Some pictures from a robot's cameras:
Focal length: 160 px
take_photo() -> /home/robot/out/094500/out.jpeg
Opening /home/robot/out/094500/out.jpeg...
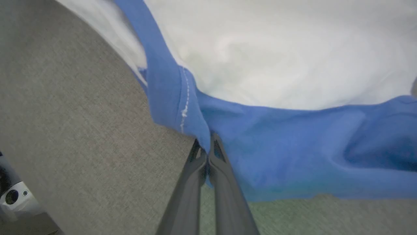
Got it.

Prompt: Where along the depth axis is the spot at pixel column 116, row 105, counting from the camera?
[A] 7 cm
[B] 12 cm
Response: [B]

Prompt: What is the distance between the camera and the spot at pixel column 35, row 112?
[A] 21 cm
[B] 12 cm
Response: [B]

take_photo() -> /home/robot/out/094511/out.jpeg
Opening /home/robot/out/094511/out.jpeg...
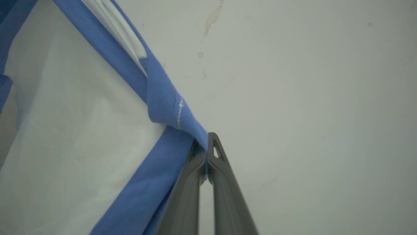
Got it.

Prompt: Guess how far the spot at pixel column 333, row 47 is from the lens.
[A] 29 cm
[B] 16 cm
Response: [A]

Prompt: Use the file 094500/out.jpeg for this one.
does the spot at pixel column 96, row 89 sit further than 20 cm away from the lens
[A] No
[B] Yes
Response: [A]

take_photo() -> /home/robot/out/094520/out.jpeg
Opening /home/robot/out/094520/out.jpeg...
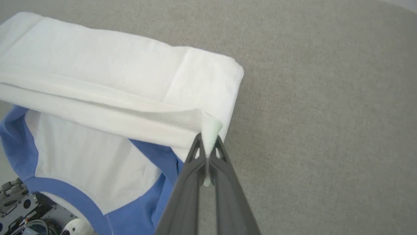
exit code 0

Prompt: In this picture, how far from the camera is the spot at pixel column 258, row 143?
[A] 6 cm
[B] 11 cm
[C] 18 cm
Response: [C]

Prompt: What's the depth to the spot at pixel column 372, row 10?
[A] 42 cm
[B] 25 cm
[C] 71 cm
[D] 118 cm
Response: [B]

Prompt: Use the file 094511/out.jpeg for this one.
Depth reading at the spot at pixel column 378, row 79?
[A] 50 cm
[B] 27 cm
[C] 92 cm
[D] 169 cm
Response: [B]

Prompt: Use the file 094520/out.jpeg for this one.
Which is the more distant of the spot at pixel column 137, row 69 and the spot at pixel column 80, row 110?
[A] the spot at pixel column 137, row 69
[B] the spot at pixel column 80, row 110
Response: [A]

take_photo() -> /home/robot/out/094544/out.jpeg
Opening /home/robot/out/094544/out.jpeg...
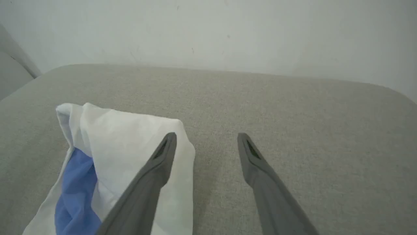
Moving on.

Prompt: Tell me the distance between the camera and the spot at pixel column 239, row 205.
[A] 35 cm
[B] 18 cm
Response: [B]

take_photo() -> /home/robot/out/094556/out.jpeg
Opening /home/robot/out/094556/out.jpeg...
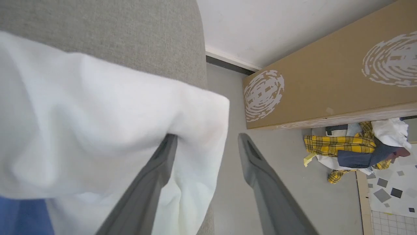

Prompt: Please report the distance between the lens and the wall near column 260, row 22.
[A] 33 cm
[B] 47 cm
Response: [B]

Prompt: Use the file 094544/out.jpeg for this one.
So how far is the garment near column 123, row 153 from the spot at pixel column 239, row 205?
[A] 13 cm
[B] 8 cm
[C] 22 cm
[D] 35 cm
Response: [A]

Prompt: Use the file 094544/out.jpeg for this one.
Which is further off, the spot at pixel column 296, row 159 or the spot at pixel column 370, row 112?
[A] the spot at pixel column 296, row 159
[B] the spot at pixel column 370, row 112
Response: [B]

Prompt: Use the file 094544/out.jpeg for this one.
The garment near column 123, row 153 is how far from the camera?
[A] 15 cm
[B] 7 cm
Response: [A]

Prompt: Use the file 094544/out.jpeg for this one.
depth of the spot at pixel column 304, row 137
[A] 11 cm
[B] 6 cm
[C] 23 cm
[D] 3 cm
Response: [C]

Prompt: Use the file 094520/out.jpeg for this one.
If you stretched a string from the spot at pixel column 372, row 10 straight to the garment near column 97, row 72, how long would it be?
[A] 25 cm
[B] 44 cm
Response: [B]

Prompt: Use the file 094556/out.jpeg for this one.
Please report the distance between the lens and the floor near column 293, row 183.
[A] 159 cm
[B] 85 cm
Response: [B]

